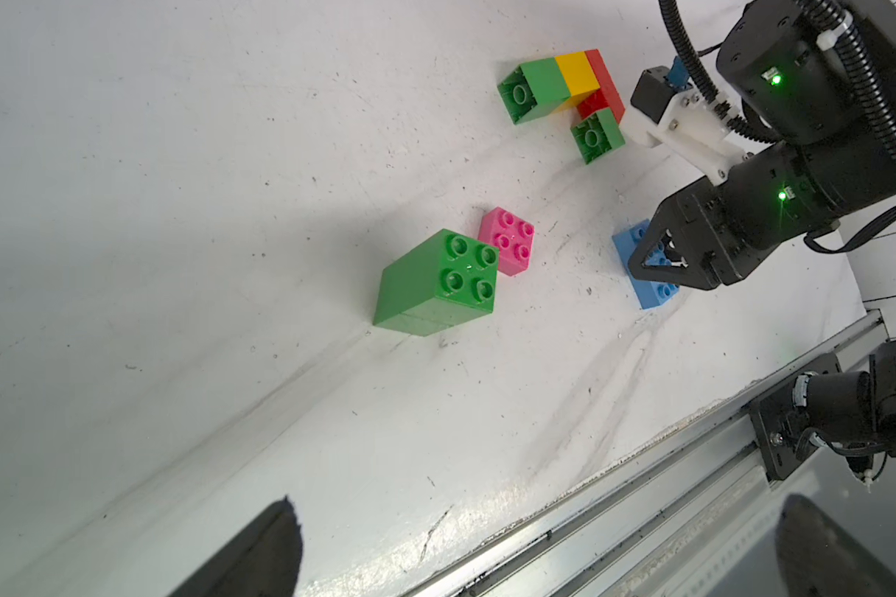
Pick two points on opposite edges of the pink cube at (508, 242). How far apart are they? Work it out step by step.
True size ≈ 3.5 cm
Opposite edges: (478, 236), (531, 247)
Size in the image = √((531 - 478)² + (247 - 236)²) = 54 px
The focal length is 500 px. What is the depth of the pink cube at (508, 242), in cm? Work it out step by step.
Depth = focal length × true size / size in the image = 500 × 3.5 / 54 = 32.4 cm
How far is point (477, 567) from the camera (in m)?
0.276
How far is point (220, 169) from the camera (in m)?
0.249
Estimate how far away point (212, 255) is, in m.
0.238
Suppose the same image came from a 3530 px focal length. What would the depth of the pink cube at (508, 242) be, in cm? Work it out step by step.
Depth = focal length × true size / size in the image = 3530 × 3.5 / 54 = 228.8 cm
